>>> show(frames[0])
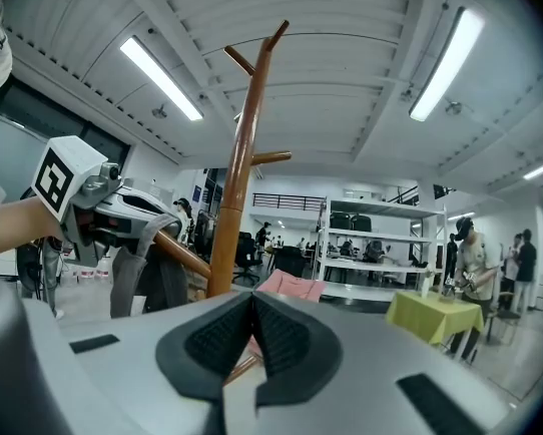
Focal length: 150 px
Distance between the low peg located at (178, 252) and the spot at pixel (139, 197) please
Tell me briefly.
I'd say 0.11 meters.
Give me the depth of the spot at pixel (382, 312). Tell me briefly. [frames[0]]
Somewhere near 2.05 meters.
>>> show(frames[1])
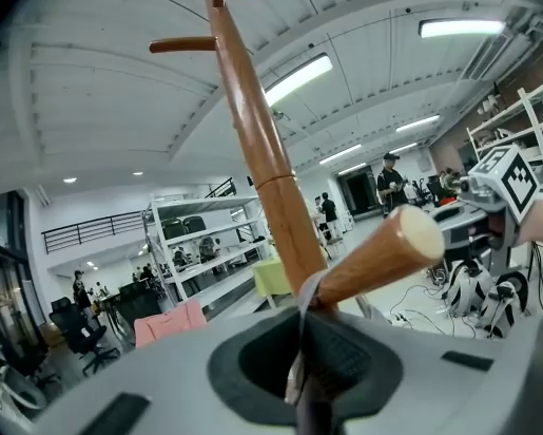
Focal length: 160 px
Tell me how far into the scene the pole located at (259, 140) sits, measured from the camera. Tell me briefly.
Looks like 0.12 meters.
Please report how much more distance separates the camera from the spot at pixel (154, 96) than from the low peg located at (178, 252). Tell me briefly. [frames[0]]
About 1.22 meters further away.
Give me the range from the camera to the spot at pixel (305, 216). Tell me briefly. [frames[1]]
0.11 meters from the camera.
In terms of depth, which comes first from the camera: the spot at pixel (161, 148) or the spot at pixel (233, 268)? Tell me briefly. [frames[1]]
The spot at pixel (161, 148) is nearer.
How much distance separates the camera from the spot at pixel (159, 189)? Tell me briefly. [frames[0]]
It's 2.31 meters away.
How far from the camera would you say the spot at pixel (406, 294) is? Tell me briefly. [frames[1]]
Roughly 1.20 meters from the viewpoint.
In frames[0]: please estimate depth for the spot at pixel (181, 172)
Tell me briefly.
Looks like 3.36 meters.
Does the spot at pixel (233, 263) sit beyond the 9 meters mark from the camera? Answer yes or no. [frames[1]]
no
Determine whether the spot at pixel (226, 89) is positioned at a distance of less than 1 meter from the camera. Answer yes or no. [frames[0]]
no
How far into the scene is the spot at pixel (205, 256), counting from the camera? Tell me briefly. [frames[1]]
It's about 4.72 meters away.
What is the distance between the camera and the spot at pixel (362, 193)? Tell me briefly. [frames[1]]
4.41 meters, roughly.
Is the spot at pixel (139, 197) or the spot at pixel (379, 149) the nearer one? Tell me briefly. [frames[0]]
The spot at pixel (139, 197) sits closer.
